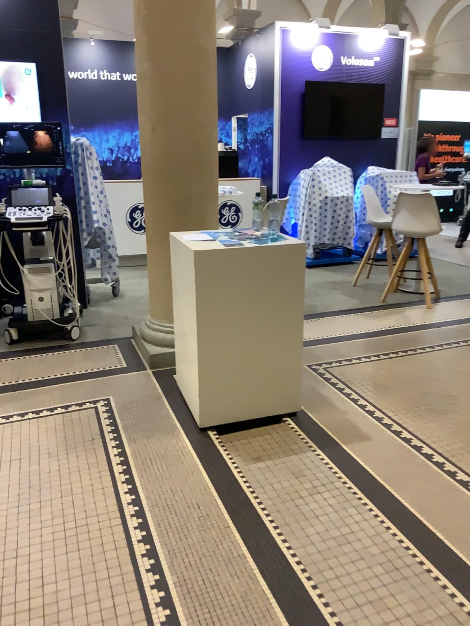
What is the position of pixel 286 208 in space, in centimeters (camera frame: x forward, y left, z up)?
(311, -31, 59)

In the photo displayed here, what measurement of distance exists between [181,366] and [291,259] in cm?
94

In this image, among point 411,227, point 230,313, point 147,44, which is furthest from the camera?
point 411,227

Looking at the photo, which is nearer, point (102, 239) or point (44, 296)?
point (44, 296)

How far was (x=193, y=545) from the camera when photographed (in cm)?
198

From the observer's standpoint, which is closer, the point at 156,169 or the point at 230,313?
the point at 230,313

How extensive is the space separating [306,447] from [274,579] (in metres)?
0.89

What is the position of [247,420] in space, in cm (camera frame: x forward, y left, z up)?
(288, -7, -63)

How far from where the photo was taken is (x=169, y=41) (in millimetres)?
3189

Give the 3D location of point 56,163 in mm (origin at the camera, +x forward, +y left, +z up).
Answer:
(4133, 1410, 1130)

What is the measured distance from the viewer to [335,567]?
1.87 m

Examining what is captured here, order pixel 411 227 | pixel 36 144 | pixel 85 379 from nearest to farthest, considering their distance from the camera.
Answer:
1. pixel 85 379
2. pixel 36 144
3. pixel 411 227

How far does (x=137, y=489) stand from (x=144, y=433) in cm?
50

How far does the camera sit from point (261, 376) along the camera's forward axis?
2.82 m

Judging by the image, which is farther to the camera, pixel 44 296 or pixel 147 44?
pixel 44 296

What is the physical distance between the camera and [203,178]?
3545 mm

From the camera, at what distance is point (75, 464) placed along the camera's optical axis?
249 cm

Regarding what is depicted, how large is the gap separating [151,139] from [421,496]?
2.55 meters

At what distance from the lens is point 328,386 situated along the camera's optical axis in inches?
130

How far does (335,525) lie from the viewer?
81.9 inches

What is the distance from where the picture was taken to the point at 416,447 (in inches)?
103

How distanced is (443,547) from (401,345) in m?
2.17

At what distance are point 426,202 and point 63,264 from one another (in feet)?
10.7
